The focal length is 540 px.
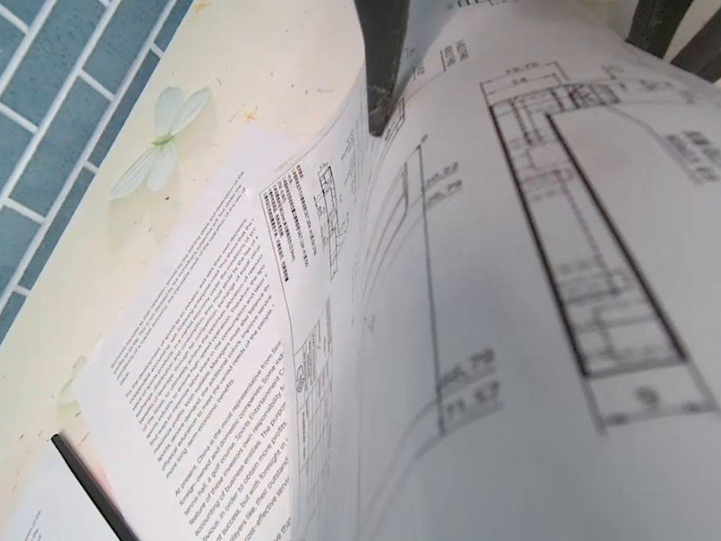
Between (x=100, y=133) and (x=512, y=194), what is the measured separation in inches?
20.02

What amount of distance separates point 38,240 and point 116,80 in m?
0.157

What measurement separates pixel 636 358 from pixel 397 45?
92 millimetres

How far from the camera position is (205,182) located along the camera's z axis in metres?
0.368

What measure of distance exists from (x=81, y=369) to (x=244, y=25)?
0.274 m

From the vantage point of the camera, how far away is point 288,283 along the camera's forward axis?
27.8 cm

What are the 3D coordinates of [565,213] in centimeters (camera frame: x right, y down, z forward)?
(3.1, -0.8, 8.2)

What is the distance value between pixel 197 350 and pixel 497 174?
0.240m

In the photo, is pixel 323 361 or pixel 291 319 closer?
pixel 323 361

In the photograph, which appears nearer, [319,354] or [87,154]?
[319,354]

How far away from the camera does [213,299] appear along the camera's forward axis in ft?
1.014

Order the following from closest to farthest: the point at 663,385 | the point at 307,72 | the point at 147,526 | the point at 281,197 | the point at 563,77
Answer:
the point at 663,385 < the point at 563,77 < the point at 147,526 < the point at 281,197 < the point at 307,72

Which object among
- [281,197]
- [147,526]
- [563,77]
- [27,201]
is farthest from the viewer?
[27,201]

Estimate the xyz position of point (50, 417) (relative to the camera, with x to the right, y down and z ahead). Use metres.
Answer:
(-0.215, 0.095, 0.359)

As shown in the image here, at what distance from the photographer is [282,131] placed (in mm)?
339

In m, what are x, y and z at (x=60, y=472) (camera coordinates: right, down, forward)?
(-0.188, 0.118, 0.322)

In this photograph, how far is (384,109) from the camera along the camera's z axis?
0.145 metres

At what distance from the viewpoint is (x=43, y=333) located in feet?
1.370

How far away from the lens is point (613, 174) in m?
0.084

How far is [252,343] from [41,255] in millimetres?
328

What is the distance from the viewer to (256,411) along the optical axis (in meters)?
0.254

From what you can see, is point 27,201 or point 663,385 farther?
point 27,201

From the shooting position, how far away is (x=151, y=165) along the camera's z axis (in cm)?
42.5
